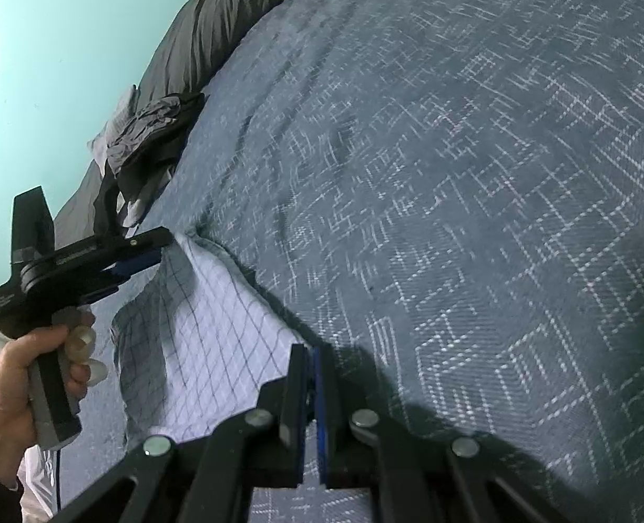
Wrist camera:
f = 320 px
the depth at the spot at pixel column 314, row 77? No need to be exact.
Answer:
26 centimeters
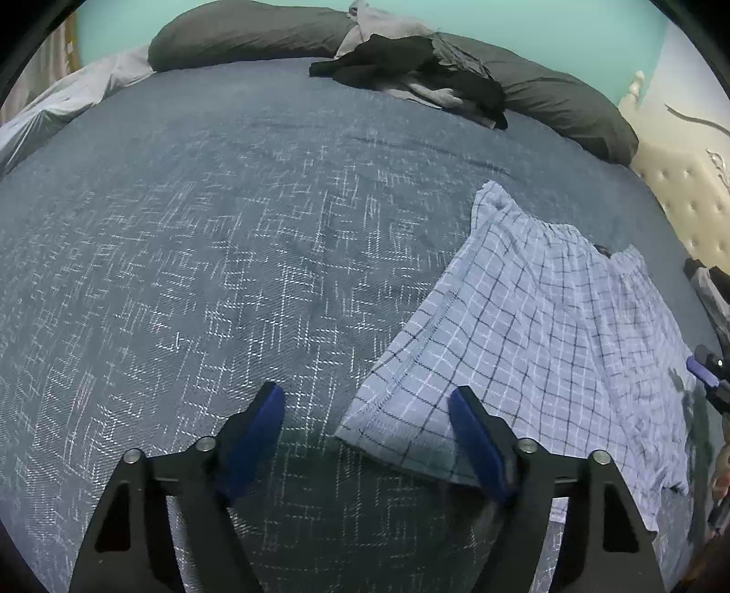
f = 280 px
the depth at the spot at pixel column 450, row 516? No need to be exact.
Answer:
9 centimeters
